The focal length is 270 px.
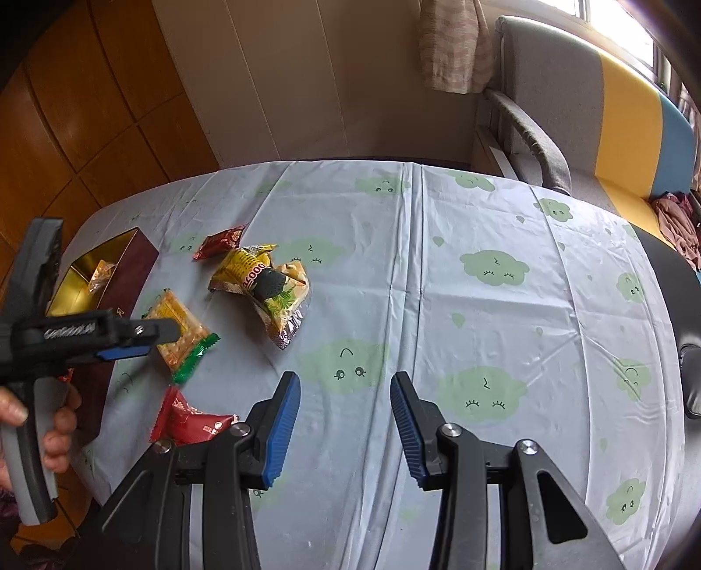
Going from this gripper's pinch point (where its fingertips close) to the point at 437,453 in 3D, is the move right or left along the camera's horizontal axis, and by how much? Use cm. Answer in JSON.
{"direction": "right", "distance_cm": 2.7}

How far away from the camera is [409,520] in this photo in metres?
0.13

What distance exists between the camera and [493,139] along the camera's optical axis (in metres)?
0.75

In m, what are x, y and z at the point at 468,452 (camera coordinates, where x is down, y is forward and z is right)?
(0.042, 0.064, 0.036)

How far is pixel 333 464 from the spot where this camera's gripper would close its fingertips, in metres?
0.08

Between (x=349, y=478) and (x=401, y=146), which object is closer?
(x=349, y=478)

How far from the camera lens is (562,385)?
0.521 feet

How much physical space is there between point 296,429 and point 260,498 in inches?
2.41

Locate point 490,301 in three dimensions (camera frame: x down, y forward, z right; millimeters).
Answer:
(-5, 210, 127)

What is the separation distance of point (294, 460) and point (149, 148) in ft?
4.57

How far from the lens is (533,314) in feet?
0.64

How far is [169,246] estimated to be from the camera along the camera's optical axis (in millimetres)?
316

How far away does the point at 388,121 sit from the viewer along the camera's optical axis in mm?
988

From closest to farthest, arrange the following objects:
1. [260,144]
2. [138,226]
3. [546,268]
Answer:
[546,268]
[138,226]
[260,144]

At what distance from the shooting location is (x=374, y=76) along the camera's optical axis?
2.646 feet

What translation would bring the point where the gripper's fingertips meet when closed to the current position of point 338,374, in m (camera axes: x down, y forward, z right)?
(0.014, 0.067, -0.005)

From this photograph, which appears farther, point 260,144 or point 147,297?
point 260,144

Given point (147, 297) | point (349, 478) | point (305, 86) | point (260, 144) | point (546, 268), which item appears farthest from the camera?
point (260, 144)

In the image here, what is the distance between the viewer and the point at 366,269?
0.800ft

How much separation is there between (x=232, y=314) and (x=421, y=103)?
1.16 metres

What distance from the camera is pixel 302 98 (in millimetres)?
961

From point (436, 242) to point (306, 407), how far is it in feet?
0.63

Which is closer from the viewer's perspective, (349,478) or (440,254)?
(349,478)

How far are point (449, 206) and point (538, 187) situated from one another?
16.7cm

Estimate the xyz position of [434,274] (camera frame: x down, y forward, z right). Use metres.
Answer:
(-0.029, 0.232, 0.082)

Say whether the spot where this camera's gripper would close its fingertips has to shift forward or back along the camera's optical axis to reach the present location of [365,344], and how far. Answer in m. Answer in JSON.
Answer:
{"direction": "forward", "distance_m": 0.077}

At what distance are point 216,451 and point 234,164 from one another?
1.69 metres
